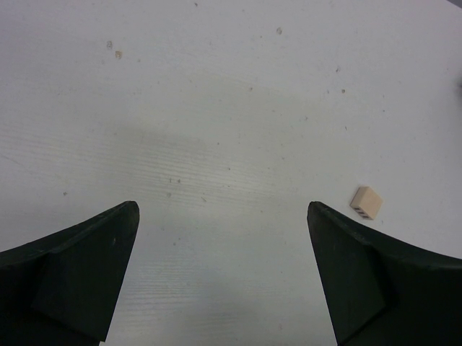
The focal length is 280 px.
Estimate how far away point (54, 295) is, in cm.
8.9
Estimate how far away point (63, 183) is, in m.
0.23
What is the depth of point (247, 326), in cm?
28.0
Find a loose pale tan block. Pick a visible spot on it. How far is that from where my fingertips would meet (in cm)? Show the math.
Where the fingertips would meet: at (220, 221), depth ≈ 14.8 cm
Loose pale tan block: at (366, 202), depth ≈ 35.0 cm
Forward = object depth − fingertip depth = 35.0 − 14.8 = 20.2 cm
Right of the fingertips ≈ 17.2 cm
Down from the fingertips ≈ 1.0 cm
Straight-line distance = √(forward² + right² + down²) = √(20.2² + 17.2² + 1.0²) = 26.5 cm
